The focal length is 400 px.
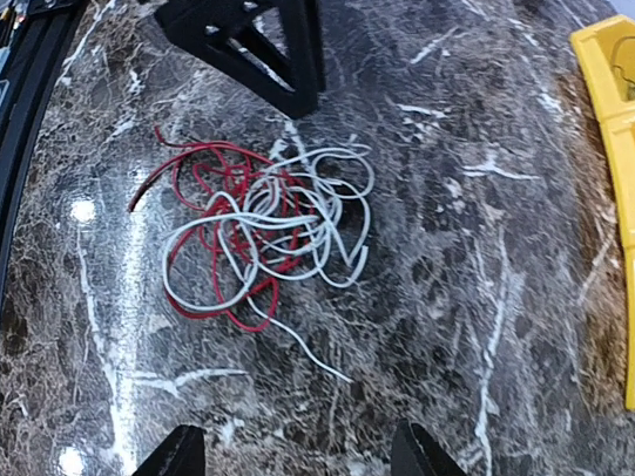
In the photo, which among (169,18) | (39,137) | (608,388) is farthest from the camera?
(39,137)

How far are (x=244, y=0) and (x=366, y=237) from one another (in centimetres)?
16.4

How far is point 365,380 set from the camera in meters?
0.231

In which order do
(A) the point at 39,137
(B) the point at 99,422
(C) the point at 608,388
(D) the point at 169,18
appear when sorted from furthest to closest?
(A) the point at 39,137 > (C) the point at 608,388 > (B) the point at 99,422 > (D) the point at 169,18

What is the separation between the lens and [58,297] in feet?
0.752

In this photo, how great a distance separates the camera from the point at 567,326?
0.253m

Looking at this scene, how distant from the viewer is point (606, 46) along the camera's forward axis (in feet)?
1.047

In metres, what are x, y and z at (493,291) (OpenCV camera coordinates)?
(0.121, 0.036, 0.257)

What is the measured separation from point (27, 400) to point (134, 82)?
0.847 feet

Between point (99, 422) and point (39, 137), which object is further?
point (39, 137)

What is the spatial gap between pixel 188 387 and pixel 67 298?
0.103m

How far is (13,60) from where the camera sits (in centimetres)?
29.7

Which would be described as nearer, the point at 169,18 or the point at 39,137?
the point at 169,18

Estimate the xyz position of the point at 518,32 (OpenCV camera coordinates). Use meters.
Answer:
(0.220, -0.222, 0.361)

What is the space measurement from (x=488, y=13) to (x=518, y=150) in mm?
185

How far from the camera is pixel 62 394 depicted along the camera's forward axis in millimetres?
208

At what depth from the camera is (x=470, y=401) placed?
0.757ft

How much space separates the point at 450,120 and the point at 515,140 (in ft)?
0.202

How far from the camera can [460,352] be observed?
0.242m

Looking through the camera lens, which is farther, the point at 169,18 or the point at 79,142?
the point at 79,142

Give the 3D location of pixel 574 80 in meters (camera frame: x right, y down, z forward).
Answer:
(0.274, -0.166, 0.345)

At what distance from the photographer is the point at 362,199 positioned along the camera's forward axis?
27.0 centimetres

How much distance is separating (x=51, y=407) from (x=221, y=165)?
8.00 inches
